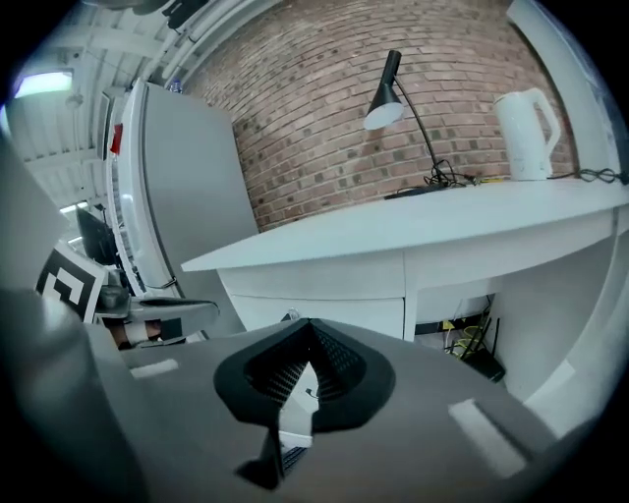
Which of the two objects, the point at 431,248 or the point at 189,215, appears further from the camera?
the point at 189,215

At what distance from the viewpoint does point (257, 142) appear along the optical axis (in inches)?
27.18

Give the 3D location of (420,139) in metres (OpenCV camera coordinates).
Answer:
(0.432, -0.438, 0.442)

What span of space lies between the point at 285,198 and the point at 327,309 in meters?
0.667

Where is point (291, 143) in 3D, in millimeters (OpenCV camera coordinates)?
(-103, -510, 634)

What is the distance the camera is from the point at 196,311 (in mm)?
122

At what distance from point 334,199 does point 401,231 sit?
622 mm

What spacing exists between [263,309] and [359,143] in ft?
2.237

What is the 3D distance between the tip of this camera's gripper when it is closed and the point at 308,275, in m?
0.074

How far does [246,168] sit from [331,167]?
506 millimetres

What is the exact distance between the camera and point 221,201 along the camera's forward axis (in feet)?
1.919

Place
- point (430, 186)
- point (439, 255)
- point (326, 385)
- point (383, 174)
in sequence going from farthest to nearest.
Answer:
point (383, 174) → point (430, 186) → point (439, 255) → point (326, 385)

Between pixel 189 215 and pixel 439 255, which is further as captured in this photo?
pixel 189 215

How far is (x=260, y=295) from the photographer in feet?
0.744

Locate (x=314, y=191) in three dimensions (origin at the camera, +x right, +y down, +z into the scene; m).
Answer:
(0.006, -0.271, 0.674)

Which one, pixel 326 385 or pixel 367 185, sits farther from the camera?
pixel 367 185

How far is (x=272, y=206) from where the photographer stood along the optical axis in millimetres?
780

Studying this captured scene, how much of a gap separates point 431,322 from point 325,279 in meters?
0.827

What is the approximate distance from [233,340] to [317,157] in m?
0.720

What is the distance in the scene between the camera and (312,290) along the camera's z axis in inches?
7.19

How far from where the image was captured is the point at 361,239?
82mm

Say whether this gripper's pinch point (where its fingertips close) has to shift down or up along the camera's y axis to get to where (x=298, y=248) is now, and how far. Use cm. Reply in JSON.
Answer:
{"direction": "up", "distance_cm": 5.4}

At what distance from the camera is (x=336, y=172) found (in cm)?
61.1

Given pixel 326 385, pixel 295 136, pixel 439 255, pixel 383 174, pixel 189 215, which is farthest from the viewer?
pixel 295 136

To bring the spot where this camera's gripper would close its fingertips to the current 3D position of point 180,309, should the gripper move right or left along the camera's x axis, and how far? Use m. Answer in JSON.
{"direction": "left", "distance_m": 0.115}

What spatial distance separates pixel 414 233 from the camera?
0.069 m

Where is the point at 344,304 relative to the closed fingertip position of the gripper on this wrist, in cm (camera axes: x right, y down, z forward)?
(4.6, 1.4, 6.6)
